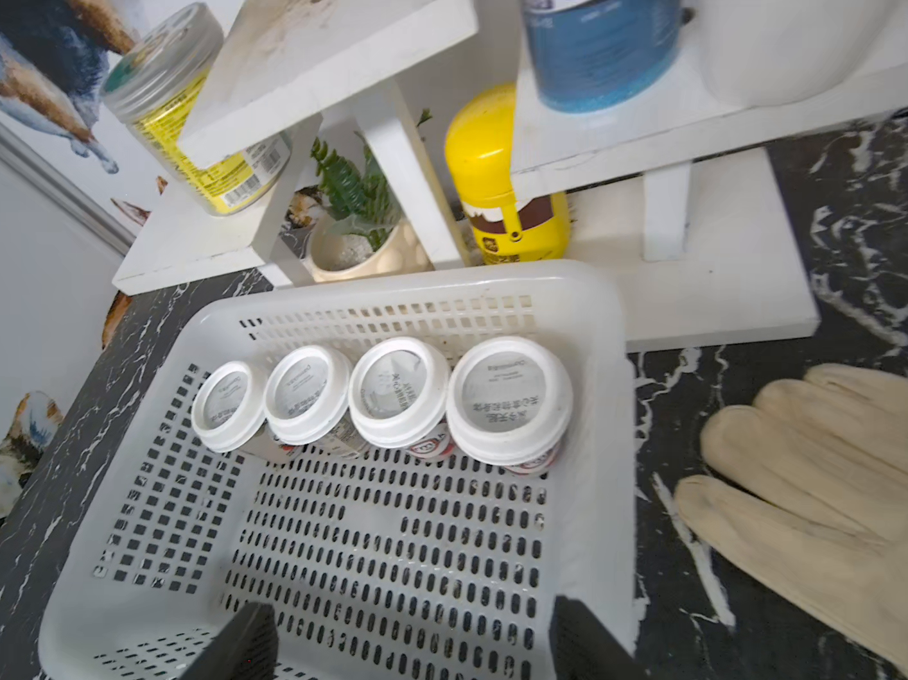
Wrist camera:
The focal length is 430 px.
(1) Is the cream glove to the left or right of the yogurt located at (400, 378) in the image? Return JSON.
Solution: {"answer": "right"}
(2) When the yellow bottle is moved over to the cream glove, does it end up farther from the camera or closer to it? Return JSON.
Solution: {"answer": "closer"}
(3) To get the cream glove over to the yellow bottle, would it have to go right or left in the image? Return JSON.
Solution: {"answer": "left"}
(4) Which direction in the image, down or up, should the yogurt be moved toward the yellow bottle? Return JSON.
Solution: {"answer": "up"}
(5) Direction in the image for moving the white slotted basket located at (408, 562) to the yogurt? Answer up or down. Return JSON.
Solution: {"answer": "up"}
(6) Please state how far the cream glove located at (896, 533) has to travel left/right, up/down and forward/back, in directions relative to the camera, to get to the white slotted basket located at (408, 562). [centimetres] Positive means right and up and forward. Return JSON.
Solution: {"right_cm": -23.7, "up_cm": -5.2, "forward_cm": 9.6}
